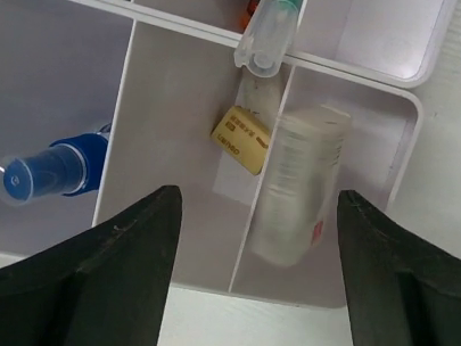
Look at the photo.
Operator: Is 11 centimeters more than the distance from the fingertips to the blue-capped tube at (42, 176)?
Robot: Yes.
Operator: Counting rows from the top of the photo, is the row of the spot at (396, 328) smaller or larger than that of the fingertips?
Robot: The row number is larger for the spot at (396, 328).
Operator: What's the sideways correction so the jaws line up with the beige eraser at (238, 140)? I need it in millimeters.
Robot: Should be 13 millimeters to the left.
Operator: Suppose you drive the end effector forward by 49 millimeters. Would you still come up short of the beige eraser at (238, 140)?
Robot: Yes.
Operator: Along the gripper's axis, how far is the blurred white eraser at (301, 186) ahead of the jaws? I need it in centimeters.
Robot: About 1.4 centimeters, forward only.
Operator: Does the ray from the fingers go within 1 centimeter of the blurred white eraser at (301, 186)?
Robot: No.
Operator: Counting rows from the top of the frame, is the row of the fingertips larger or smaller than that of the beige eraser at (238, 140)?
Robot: The row number is larger for the fingertips.
